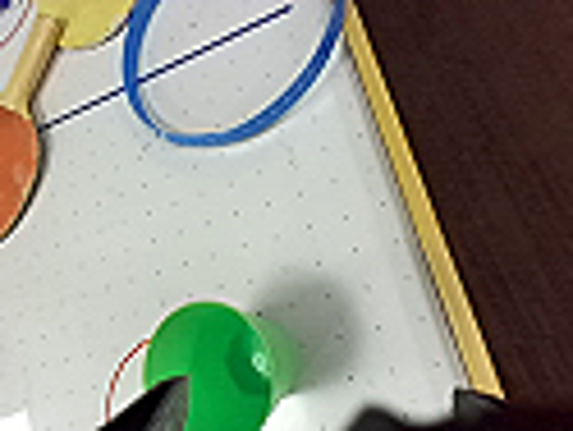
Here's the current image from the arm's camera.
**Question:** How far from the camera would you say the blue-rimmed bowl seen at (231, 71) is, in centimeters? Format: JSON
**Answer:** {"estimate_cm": 34.1}

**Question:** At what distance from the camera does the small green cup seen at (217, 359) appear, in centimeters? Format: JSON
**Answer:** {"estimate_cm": 28.4}

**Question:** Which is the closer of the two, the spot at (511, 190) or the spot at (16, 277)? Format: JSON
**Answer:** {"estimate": "spot at (16, 277)"}

